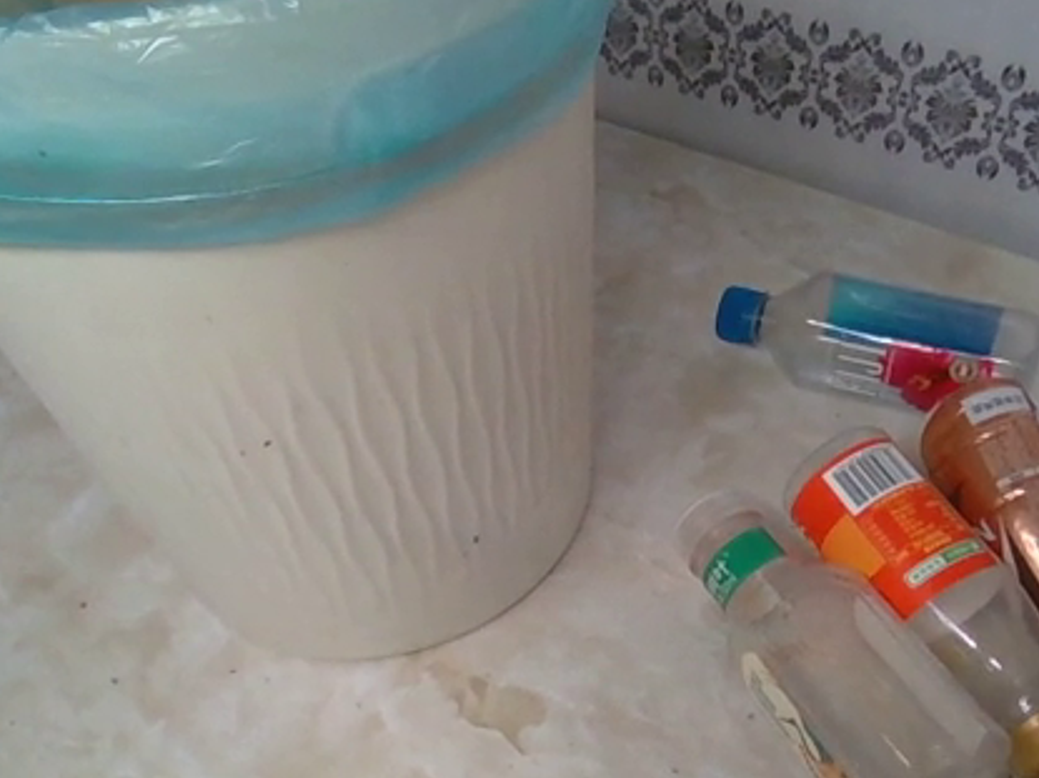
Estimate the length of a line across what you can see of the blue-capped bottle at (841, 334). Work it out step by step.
True size: about 16.2 cm
Edges: (717, 312), (1032, 369)
Size in pixels = sqrt((1032 - 717)^2 + (369 - 312)^2) = 320 px
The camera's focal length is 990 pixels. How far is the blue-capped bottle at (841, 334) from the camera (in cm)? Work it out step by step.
Depth = focal length * true size / size in pixels = 990 * 16.2 / 320 = 50.1 cm
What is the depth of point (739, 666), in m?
0.412
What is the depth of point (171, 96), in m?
0.222
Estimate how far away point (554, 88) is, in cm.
27.5
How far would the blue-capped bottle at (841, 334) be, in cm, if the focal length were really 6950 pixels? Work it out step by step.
Depth = focal length * true size / size in pixels = 6950 * 16.2 / 320 = 351.8 cm
